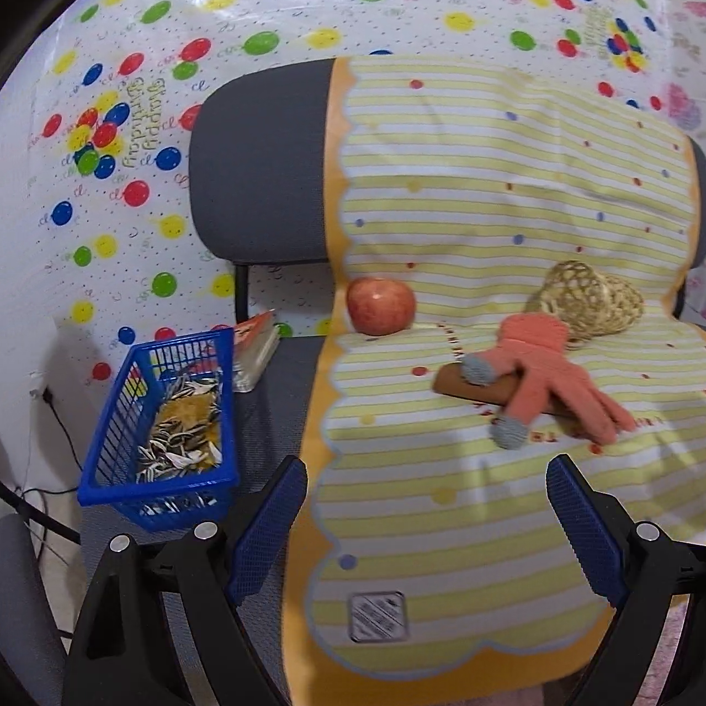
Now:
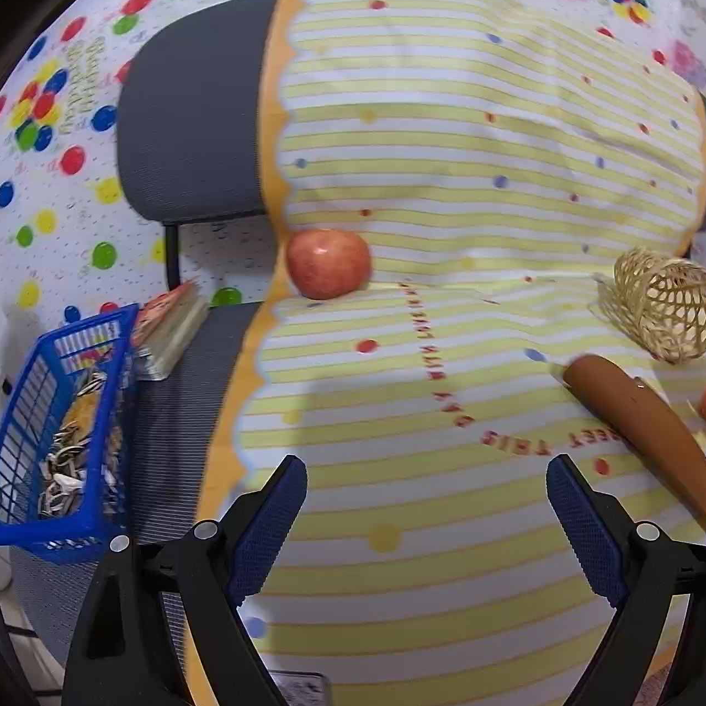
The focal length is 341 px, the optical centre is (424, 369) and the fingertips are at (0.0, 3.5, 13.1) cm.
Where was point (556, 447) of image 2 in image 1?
[562, 437]
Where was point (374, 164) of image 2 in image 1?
[418, 226]
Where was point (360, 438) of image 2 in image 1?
[421, 433]
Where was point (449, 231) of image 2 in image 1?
[477, 281]
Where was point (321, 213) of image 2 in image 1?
[375, 264]
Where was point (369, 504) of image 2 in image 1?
[431, 474]
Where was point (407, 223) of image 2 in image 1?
[443, 275]
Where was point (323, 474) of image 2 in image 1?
[395, 456]
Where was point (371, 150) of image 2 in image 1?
[415, 215]
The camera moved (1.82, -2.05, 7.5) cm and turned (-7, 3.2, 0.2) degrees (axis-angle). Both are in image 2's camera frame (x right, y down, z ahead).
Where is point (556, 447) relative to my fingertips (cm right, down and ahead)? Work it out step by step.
Match in image 1: (562, 437)
Lens distortion: small
Corrected for the turn = (562, 437) rotated by (7, -3.2, -0.2) degrees = (538, 393)
Parallax in y = 393 - 447 = -54 px
Pixels from centre = 393 - 369 = 24 px
Depth = (focal length × move down - pixels from centre × move ahead) / parallax = (341 × (-2.05) - 24 × 7.5) / (-54) = (-699.05 - 180) / (-54) = -879.05 / (-54) = 16.3 cm
Right of the camera ≈ 6.8 cm
Down from the camera ≈ 4.0 cm
From the fingertips = (right, down, depth) - fingertips = (6.8, 4.0, 16.3) - (0.0, 3.5, 13.1) = (6.8, 0.5, 3.2) cm
Between the fingers? no
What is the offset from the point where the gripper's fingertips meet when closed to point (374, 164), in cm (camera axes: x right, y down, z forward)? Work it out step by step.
Match in image 1: (418, 226)
Lens distortion: too large to triangulate
Estimated depth ≈ 26.4 cm
Right of the camera ≈ -4.5 cm
Down from the camera ≈ -18.4 cm
From the fingertips = (right, down, depth) - fingertips = (-4.5, -18.4, 26.4) - (0.0, 3.5, 13.1) = (-4.5, -21.9, 13.3) cm
Between the fingers? no
